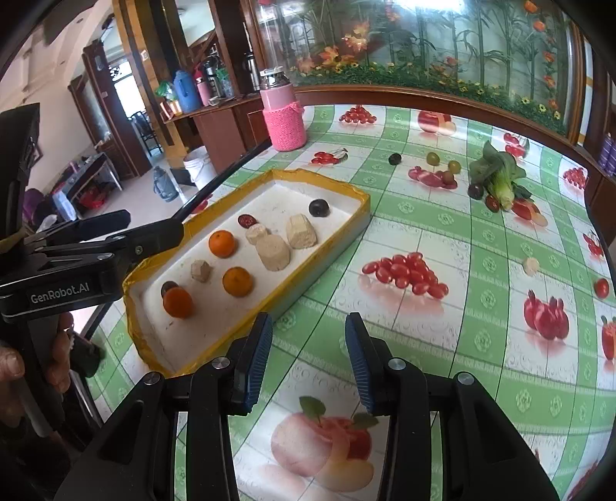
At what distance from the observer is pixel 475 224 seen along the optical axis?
0.260 meters

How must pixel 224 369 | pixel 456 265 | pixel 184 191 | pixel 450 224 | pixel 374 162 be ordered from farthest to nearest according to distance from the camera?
pixel 184 191 → pixel 374 162 → pixel 450 224 → pixel 456 265 → pixel 224 369

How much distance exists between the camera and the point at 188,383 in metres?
0.070

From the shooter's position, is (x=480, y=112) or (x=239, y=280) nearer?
(x=239, y=280)

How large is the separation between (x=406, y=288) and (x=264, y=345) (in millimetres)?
173

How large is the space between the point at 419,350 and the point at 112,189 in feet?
14.698

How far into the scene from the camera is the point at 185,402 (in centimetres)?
6.4

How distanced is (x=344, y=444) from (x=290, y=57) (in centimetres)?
157.6

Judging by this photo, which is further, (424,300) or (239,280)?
(239,280)

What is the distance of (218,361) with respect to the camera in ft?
0.259

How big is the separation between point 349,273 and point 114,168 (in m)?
4.311

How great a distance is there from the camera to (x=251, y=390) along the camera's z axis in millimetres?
73

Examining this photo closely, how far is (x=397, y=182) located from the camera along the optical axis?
1.115 feet

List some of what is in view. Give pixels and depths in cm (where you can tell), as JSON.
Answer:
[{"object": "dark plum", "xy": [395, 159], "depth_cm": 36.8}, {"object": "pink knit-covered flask", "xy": [283, 116], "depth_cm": 40.4}, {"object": "cherry tomato", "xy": [601, 288]}, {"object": "leafy green vegetable", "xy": [499, 177], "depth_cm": 26.0}]

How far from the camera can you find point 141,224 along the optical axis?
1.876m

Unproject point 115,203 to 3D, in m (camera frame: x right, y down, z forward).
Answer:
(-2.667, -0.756, 2.467)

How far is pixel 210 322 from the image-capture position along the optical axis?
23.4 cm

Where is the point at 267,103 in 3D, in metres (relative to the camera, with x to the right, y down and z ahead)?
(-0.076, -0.305, 0.393)
